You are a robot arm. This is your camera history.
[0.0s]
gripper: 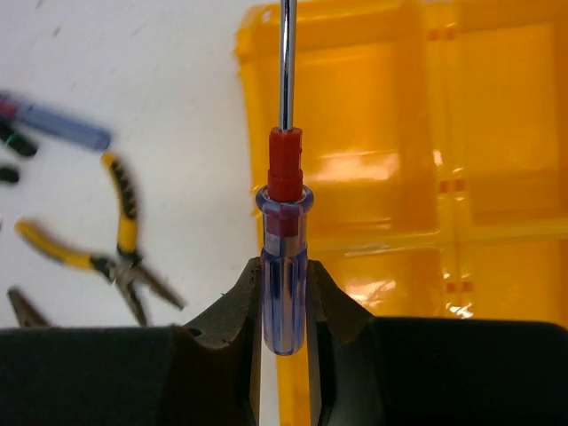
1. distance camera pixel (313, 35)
Around 256 mm.
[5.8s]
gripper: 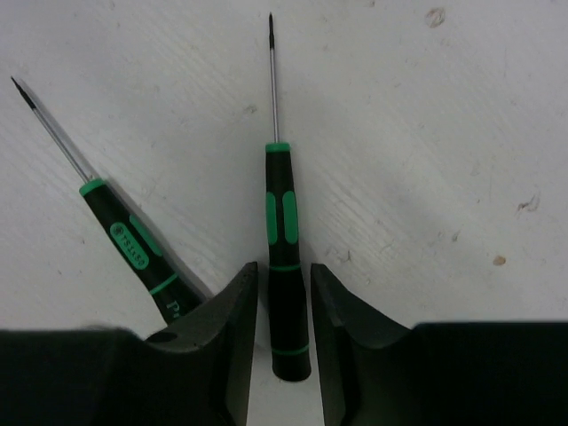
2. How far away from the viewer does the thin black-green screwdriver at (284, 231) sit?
Around 138 mm.
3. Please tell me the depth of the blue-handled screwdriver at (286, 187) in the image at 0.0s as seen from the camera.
Around 113 mm.
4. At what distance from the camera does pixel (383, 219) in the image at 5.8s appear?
Around 151 mm.
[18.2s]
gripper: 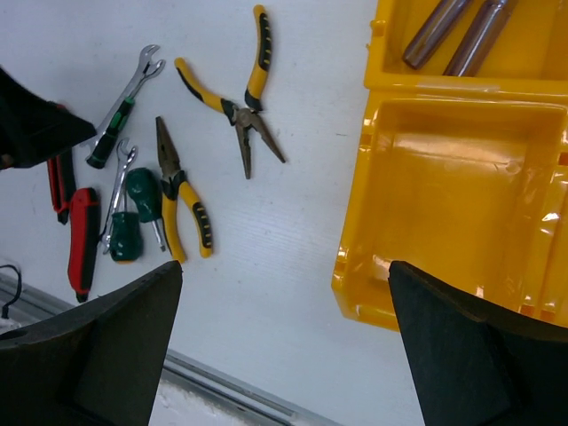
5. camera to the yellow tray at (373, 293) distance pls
Around 282 mm.
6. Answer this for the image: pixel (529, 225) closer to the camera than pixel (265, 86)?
Yes.
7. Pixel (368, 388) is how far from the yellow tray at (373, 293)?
Around 103 mm.
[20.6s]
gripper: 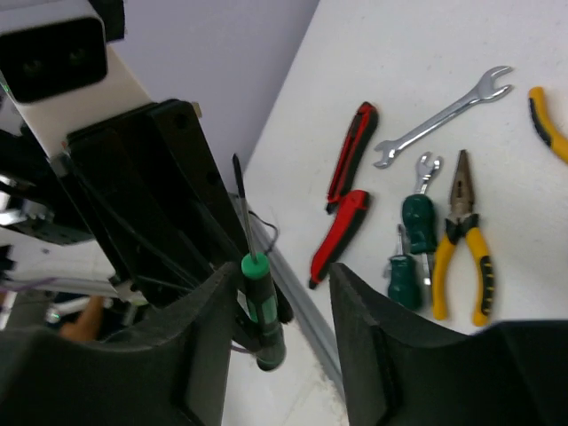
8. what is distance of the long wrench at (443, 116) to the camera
Around 373 mm.
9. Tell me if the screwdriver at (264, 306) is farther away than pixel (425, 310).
No.
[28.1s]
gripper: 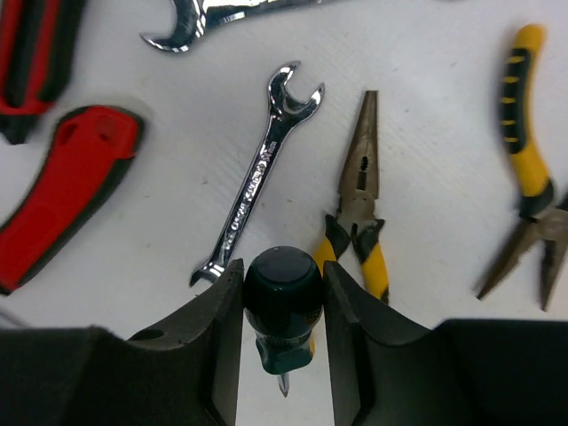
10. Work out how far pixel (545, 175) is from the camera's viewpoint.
Around 181 mm.
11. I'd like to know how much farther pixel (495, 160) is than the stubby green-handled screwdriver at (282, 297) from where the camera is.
Around 61 mm.
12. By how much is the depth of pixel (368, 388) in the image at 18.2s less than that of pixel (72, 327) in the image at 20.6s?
1067 mm.
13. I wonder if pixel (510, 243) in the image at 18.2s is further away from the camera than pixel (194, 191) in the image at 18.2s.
No.
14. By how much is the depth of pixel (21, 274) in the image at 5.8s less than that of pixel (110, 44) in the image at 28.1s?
30 mm.
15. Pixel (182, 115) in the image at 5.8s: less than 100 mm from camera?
No.
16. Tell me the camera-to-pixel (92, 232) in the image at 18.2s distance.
Around 438 mm.
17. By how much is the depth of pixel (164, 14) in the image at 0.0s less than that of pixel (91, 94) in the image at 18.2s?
145 mm.
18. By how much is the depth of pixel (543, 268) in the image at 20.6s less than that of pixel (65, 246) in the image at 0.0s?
45 mm.
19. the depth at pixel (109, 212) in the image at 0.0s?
Around 306 mm.
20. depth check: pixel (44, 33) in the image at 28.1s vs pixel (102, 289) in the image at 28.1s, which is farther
Pixel (102, 289) in the image at 28.1s.
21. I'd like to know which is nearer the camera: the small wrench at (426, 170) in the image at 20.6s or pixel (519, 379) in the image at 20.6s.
Pixel (519, 379) in the image at 20.6s.
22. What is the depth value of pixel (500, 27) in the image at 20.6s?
Around 345 mm.
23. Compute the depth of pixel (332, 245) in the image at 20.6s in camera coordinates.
Around 451 mm.
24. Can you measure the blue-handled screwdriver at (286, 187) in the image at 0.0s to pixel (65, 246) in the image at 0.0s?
Around 284 mm.
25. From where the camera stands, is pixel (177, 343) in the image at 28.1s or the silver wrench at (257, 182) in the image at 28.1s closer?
Pixel (177, 343) in the image at 28.1s.
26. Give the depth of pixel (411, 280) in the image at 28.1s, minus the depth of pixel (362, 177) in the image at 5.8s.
68 mm.
